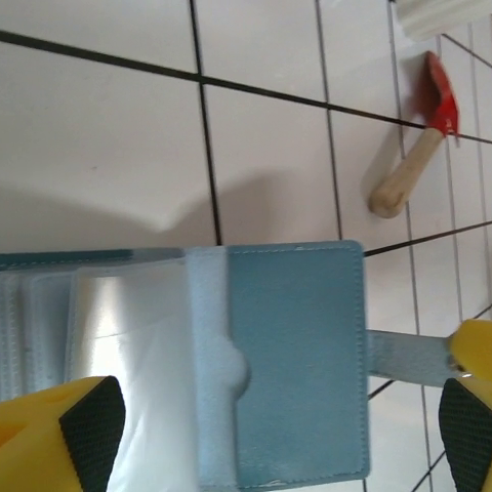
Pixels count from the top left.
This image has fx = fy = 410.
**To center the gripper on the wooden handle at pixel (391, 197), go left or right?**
right

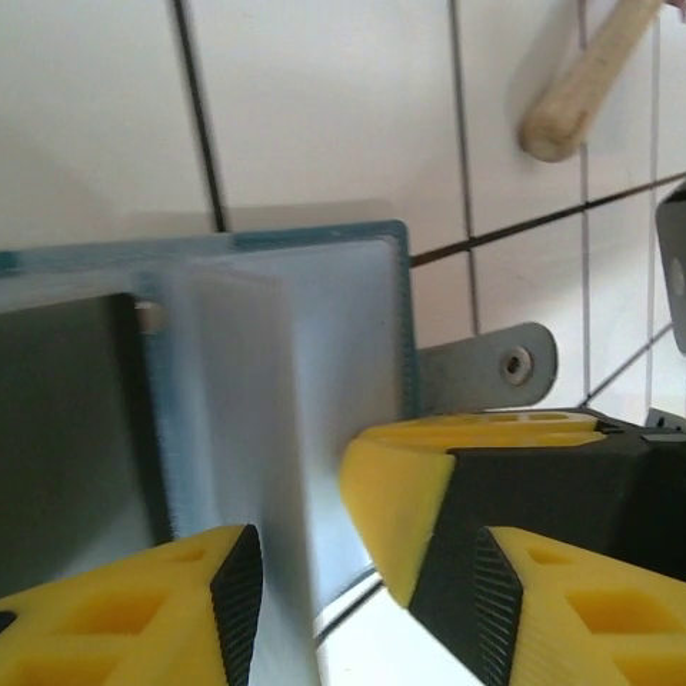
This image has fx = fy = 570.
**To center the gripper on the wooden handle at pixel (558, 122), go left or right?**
right

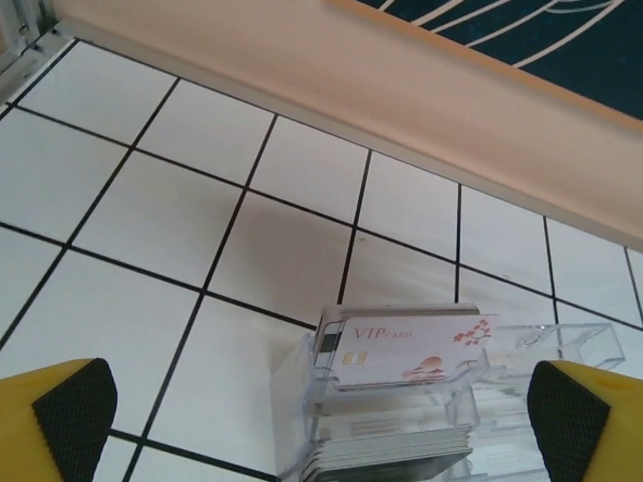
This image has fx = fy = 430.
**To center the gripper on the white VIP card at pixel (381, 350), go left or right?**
right

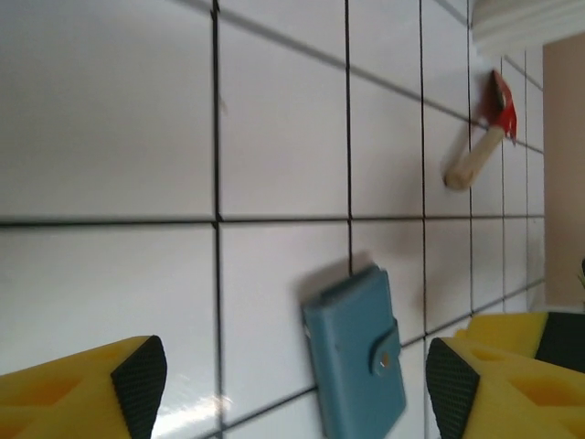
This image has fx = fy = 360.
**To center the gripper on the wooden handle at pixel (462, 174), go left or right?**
right

